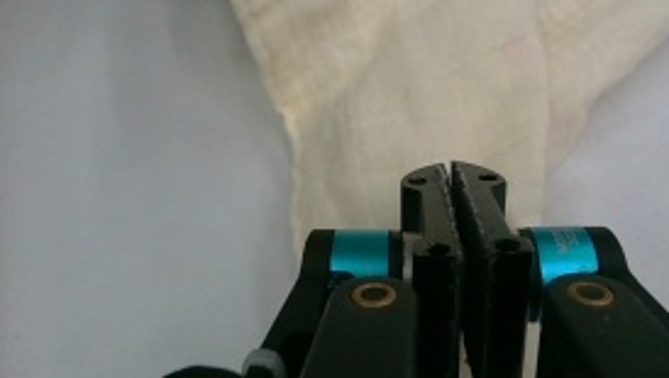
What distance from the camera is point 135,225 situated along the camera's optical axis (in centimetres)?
17.0

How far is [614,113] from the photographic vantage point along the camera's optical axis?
157mm

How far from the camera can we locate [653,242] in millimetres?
131

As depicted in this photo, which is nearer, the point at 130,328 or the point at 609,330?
the point at 609,330

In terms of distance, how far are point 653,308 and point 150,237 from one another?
13.9 centimetres

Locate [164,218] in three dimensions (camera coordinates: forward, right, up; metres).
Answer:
(0.169, -0.051, -0.009)

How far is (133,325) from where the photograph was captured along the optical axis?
0.15 meters

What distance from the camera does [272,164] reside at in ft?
0.57

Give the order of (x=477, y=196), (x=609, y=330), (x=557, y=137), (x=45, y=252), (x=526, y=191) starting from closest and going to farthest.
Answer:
(x=609, y=330) → (x=477, y=196) → (x=526, y=191) → (x=557, y=137) → (x=45, y=252)

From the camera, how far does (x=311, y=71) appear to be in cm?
17.6

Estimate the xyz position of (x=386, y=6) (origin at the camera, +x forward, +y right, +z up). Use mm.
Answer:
(173, 18, 60)

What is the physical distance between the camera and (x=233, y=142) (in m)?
0.18

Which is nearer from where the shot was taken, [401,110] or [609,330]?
[609,330]

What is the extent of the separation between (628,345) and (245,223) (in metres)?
0.12

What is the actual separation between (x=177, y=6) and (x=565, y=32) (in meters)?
0.16

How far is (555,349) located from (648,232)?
88mm

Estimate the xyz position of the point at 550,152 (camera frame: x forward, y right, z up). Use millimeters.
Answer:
(150, 64, 11)

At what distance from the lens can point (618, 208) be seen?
13.9cm

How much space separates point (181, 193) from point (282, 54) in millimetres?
55

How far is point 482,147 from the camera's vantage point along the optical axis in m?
0.14

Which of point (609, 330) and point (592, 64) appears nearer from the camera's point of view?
point (609, 330)

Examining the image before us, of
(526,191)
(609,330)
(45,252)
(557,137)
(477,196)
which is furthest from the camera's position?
(45,252)

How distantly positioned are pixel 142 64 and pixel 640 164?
18.2 centimetres
